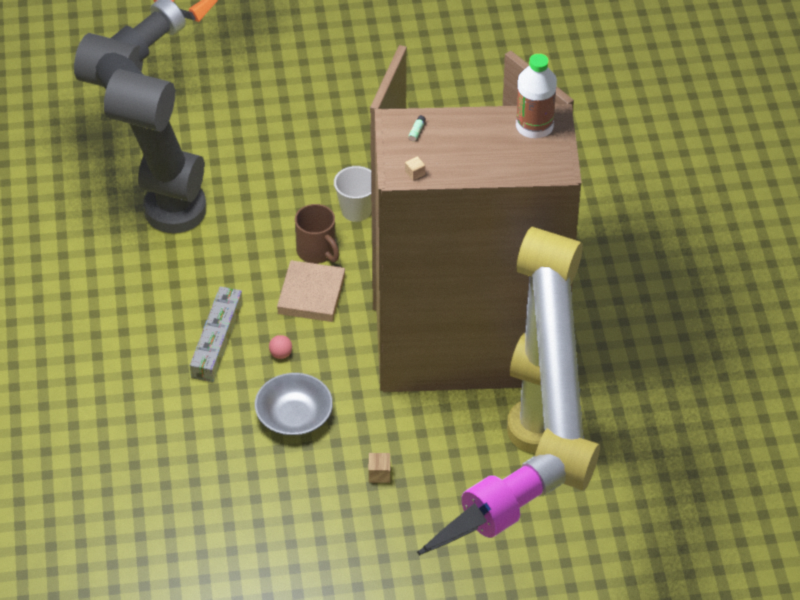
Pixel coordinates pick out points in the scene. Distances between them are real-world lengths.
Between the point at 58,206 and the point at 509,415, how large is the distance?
100.7cm

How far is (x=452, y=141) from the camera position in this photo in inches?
153.59

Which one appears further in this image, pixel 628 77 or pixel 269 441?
pixel 628 77

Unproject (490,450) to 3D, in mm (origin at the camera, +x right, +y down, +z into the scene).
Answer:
(160, 267, 4154)

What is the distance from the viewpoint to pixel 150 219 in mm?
4480

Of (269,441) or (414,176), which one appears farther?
(269,441)

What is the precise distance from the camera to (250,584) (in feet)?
13.029

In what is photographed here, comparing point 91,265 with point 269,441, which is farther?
point 91,265

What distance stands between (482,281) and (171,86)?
66.5cm

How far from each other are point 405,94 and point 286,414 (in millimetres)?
610

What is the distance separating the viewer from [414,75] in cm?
476.5

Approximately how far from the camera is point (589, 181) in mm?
4576

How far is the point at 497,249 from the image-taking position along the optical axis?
395.2 cm

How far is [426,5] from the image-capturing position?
4.900m

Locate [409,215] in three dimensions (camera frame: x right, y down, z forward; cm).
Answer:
(1.6, -14.0, 387.8)

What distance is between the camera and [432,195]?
3.843m

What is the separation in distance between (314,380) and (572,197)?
64.5 cm
